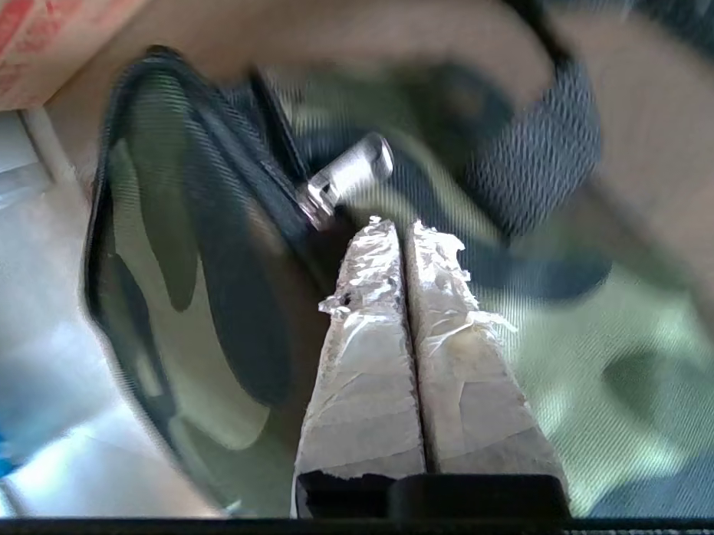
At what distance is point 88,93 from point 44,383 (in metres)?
0.754

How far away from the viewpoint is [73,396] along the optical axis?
90.1cm

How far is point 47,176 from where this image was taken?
1.943 ft

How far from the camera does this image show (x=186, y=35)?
362 millimetres

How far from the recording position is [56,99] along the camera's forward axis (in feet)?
1.679

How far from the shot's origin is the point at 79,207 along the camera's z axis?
1.919ft

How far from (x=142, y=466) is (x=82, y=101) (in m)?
0.592

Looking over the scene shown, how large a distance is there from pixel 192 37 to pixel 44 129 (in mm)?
296

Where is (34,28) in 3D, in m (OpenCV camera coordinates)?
(-0.240, -0.178, 0.367)

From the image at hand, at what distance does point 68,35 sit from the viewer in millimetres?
398

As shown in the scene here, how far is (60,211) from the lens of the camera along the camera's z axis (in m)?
0.614

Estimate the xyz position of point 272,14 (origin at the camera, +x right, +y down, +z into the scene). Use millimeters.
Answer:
(-53, -158, 311)

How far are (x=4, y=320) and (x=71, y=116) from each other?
2.229 feet

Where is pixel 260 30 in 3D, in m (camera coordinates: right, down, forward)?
(-0.063, -0.153, 0.321)

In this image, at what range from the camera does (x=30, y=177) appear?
56.9cm

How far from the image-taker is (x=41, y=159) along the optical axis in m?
0.576
